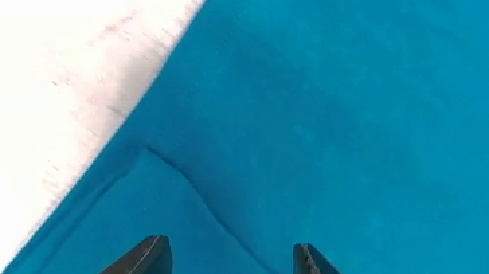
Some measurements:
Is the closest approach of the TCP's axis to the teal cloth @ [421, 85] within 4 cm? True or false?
False.

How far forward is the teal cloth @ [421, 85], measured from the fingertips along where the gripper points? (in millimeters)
87 mm.

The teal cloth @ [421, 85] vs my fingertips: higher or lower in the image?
Higher.

